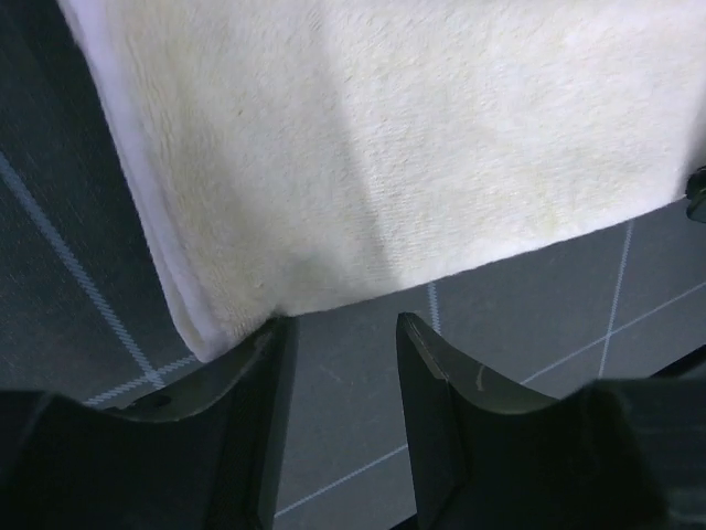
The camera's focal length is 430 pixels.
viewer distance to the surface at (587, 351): 0.251 m.
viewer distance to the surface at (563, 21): 0.125 m.
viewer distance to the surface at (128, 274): 0.123 m.
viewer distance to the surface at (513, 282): 0.193 m.
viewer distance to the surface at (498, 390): 0.077 m.
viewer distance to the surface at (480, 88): 0.125 m.
